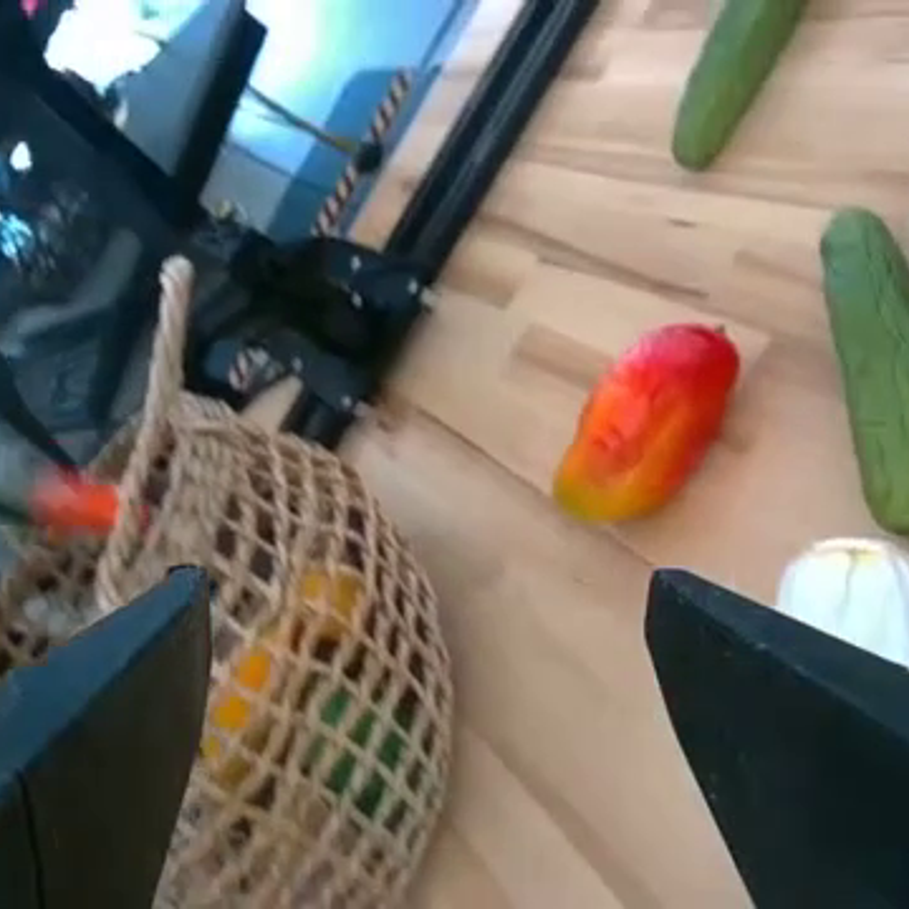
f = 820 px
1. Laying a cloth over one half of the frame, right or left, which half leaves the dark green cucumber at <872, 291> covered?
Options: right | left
right
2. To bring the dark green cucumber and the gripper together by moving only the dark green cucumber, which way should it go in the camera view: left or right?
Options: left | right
left
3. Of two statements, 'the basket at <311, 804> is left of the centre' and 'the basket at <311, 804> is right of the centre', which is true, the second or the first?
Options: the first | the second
the first
